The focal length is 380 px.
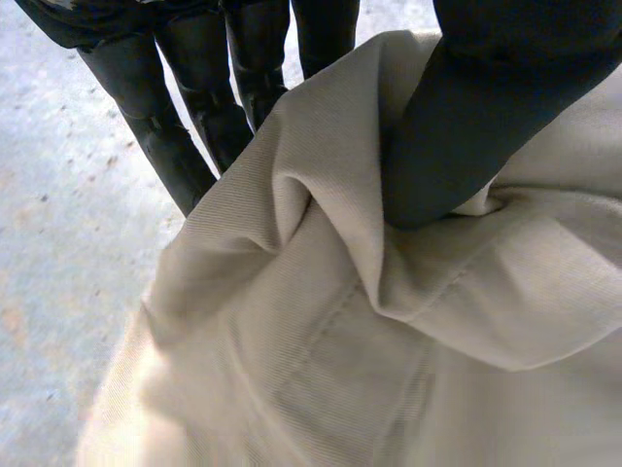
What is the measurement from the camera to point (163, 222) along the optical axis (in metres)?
0.56

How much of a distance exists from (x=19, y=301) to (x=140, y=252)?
15.3 cm

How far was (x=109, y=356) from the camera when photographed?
48.1 centimetres

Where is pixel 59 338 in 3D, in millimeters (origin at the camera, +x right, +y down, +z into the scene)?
(-318, 128, 476)

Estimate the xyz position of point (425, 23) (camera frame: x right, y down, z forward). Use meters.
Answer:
(0.264, -0.496, 0.882)

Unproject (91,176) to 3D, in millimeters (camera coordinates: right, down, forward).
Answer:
(-328, -90, 565)

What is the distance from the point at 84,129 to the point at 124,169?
0.10 meters

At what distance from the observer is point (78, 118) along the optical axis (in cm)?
59.9

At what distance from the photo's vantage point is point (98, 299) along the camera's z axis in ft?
1.65

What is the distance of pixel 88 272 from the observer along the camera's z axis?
0.51 meters

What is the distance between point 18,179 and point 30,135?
7.6 cm

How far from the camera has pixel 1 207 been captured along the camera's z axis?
0.52 metres

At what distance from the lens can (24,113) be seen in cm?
58.0

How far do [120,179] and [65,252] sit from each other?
0.431ft

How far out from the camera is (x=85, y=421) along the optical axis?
0.45 m

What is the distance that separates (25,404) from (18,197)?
276 mm

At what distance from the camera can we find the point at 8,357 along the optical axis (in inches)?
17.97

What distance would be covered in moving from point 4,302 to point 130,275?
149mm
